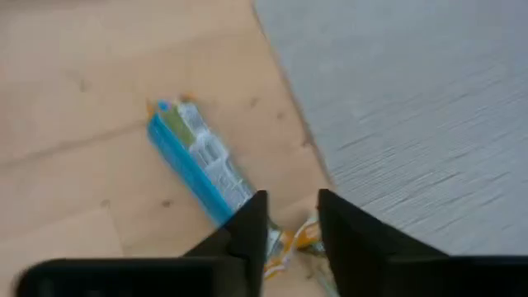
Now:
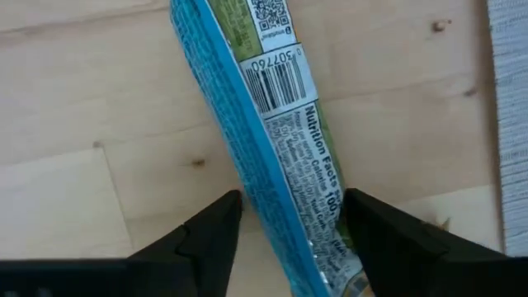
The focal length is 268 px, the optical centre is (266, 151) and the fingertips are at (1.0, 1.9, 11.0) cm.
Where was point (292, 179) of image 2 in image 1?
[226, 196]
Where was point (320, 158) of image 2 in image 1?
[238, 183]
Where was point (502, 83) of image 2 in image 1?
[316, 136]
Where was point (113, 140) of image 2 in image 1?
[113, 198]
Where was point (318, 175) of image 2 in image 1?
[239, 191]
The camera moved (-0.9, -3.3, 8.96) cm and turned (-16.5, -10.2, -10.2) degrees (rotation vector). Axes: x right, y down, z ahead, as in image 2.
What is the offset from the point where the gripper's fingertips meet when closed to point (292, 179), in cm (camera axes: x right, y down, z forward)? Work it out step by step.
In image 1: (226, 196)
Lens distortion: small
With the camera's turn undone = (226, 196) rotated by (16.5, 10.2, 10.2) degrees = (274, 115)
Disparity in y = 115 − 179 = -64 px
Pixels from centre = 115 − 151 = -36 px
Depth = (focal length × move down − pixels from centre × move ahead) / disparity = (268 × (-3.3) − (-36) × 8.96) / (-64) = (-884.4 − (-322.56)) / (-64) = -561.84 / (-64) = 8.8 cm
Right of the camera = (x − centre x) × depth / focal length = (292 − 266) × 8.8 / 268 = 0.9 cm
Down from the camera = (y − centre y) × depth / focal length = (179 − 151) × 8.8 / 268 = 0.9 cm
Offset = (right, down, depth) − fingertips = (0.9, 0.9, 8.8) − (1.0, 1.9, 11.0) = (-0.1, -1.0, -2.2) cm
Between the fingers? maybe
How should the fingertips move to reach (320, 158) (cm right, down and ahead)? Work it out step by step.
In image 1: (238, 183)
Lens distortion: small
With the camera's turn undone = (238, 183) rotated by (16.5, 10.2, 10.2) degrees = (288, 104)
Disparity in y = 104 − 158 = -54 px
Pixels from centre = 104 − 151 = -47 px
Depth = (focal length × move down − pixels from centre × move ahead) / disparity = (268 × (-3.3) − (-47) × 8.96) / (-54) = (-884.4 − (-421.12)) / (-54) = -463.28 / (-54) = 8.6 cm
Right of the camera = (x − centre x) × depth / focal length = (320 − 266) × 8.6 / 268 = 1.7 cm
Down from the camera = (y − centre y) × depth / focal length = (158 − 151) × 8.6 / 268 = 0.2 cm
Offset = (right, down, depth) − fingertips = (1.7, 0.2, 8.6) − (1.0, 1.9, 11.0) = (0.7, -1.7, -2.4) cm
Between the fingers? no
